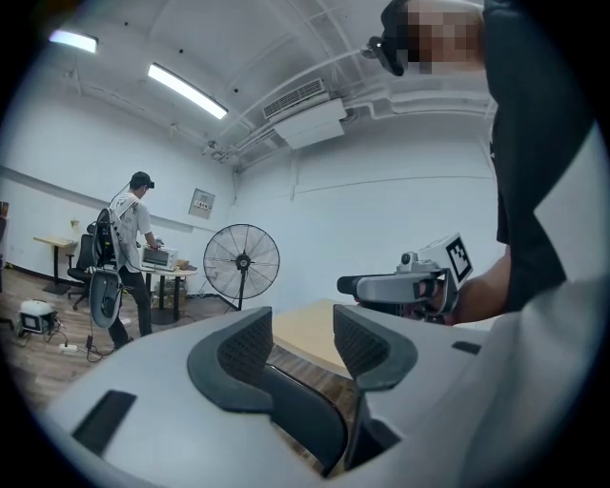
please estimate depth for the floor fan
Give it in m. 1.37 m
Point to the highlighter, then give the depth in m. No highlighter in view, so I can't say.
